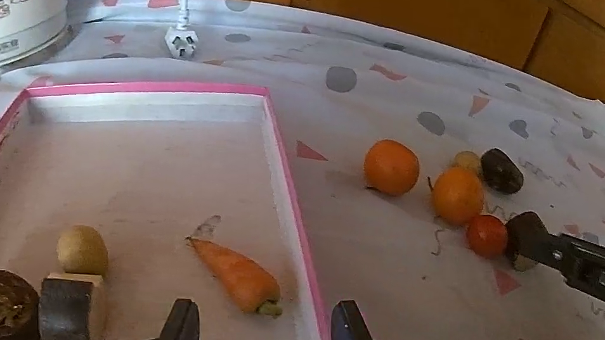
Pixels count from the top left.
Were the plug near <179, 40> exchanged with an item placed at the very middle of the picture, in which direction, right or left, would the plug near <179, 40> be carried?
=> Right.
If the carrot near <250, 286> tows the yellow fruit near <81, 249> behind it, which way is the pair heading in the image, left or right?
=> Right.
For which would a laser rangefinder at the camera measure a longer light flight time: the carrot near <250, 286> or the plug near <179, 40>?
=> The plug.
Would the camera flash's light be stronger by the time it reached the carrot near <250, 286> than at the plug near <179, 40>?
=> Yes.
